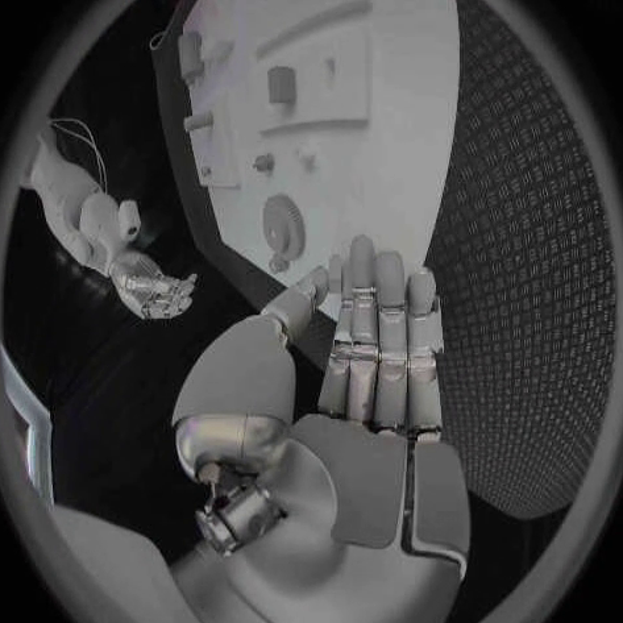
Is point (264, 252) or is point (435, 246) the farther one from the camera?
=> point (264, 252)
Is point (225, 235) or is point (273, 153) the farther one from the camera?
=> point (225, 235)
Is point (466, 411) or is point (370, 185) the farther one from the camera?
=> point (466, 411)
Camera-to-point (268, 223) range?
=> around 164 millimetres
Distance of point (264, 252) relative to point (435, 246)?
=> around 193 millimetres
how far point (225, 235) from point (466, 411)
=> around 393 millimetres
